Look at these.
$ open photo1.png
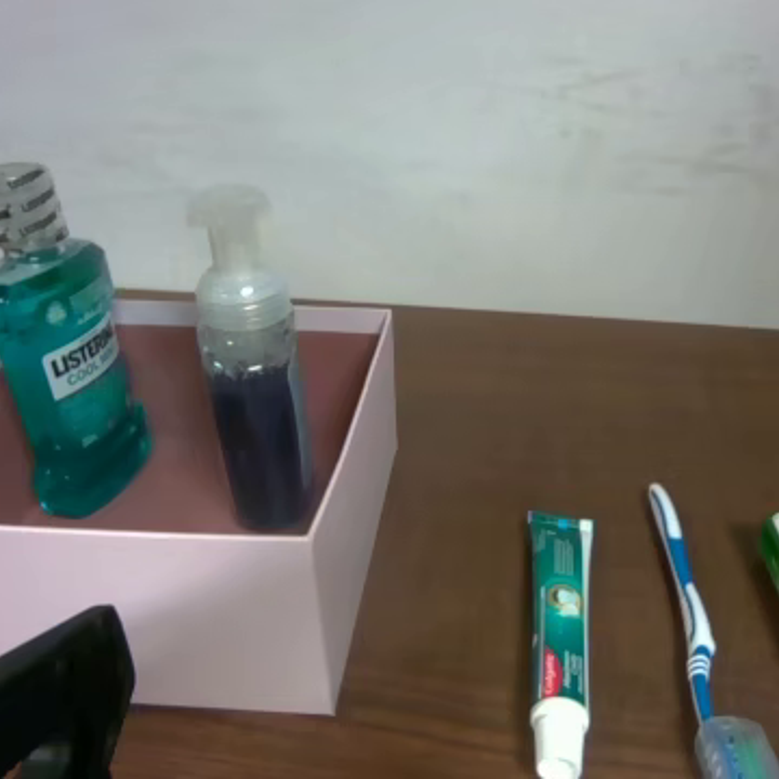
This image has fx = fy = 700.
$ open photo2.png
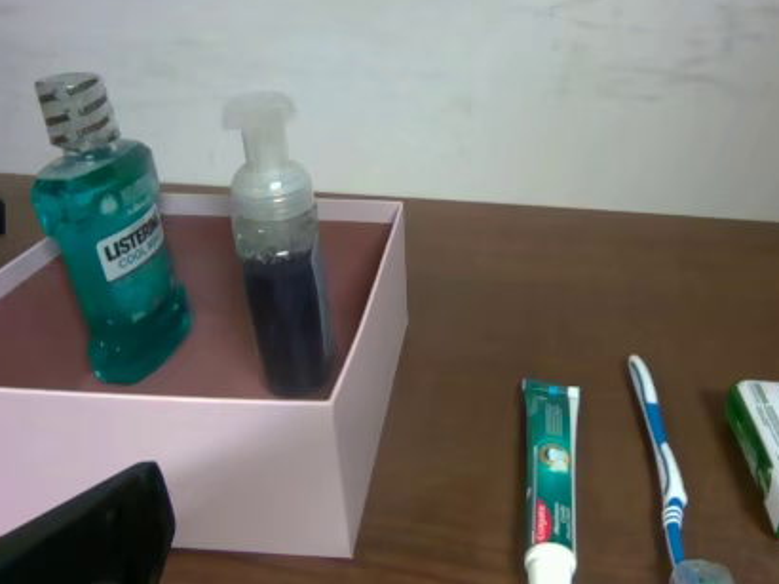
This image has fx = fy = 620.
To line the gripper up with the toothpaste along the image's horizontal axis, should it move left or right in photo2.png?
right

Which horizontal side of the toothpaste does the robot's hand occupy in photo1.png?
left

